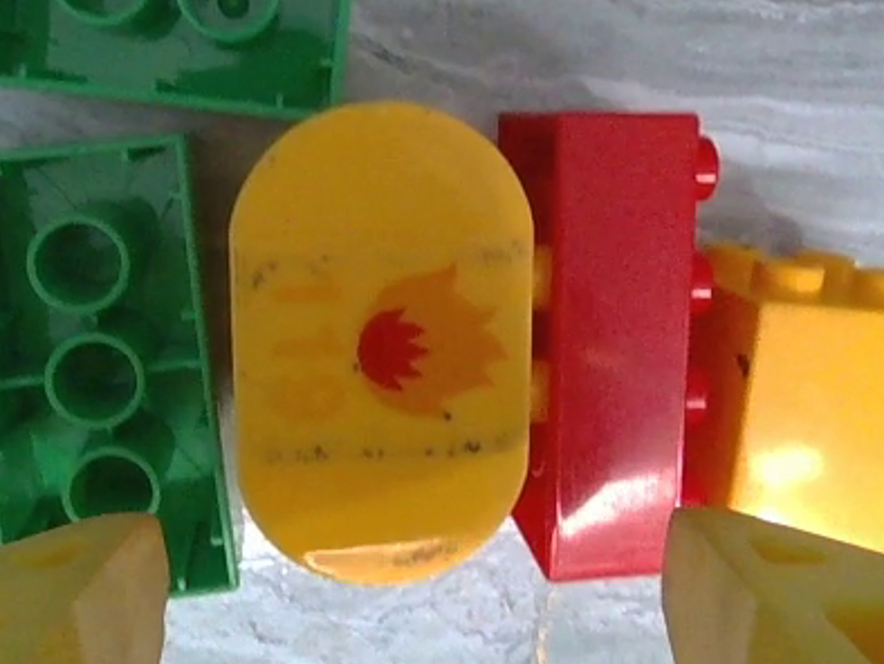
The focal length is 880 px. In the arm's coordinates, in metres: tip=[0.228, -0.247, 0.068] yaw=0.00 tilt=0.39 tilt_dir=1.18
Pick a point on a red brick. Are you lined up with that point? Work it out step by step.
Red brick: at (609, 342)
Going straight down, the gripper lands at: (386, 486)
Gap right in the image ~ 0.030 m
Gap up in the image ~ 0.018 m
Image right, in the arm's axes = (cos(yaw), sin(yaw)) = (cos(0.00), sin(0.00)) = (1.000, 0.000)
Image up, in the arm's axes = (-sin(yaw), cos(yaw)) = (0.000, 1.000)
Move = gap right * image right + gap up * image up = 0.030 * (1.000, 0.000) + 0.018 * (0.000, 1.000) = (0.030, 0.018) m
New position = tip + move = (0.228, -0.247) + (0.030, 0.018) = (0.258, -0.229) m
Length of the move = sqrt(0.030**2 + 0.018**2) = 0.035 m
Lined up (within 0.02 m)? 0.035 >= 0.02, so no
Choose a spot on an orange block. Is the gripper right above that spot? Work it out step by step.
Orange block: at (826, 398)
Going straight down, the gripper lands at: (386, 486)
Gap right in the image ~ 0.061 m
Gap up in the image ~ 0.009 m
Image right, in the arm's axes = (cos(yaw), sin(yaw)) = (cos(0.00), sin(0.00)) = (1.000, 0.000)
Image up, in the arm's axes = (-sin(yaw), cos(yaw)) = (0.000, 1.000)
Move = gap right * image right + gap up * image up = 0.061 * (1.000, 0.000) + 0.009 * (0.000, 1.000) = (0.061, 0.009) m
New position = tip + move = (0.228, -0.247) + (0.061, 0.009) = (0.289, -0.238) m
Length of the move = sqrt(0.061**2 + 0.009**2) = 0.062 m
Lined up (within 0.02 m)? 0.062 >= 0.02, so no
